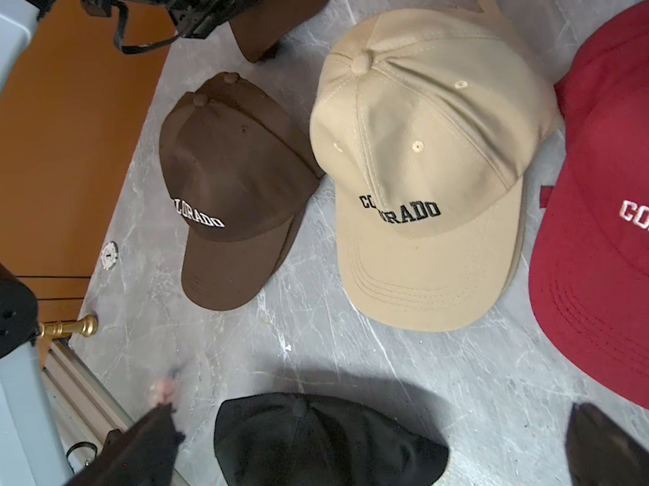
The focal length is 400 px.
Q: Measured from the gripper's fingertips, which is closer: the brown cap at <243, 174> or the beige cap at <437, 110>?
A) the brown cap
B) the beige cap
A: B) the beige cap
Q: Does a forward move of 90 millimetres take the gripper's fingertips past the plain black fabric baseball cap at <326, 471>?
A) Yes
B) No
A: B) No
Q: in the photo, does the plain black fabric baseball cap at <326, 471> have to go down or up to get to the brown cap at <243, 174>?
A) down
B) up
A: B) up
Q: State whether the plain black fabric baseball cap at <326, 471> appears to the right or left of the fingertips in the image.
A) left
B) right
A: A) left
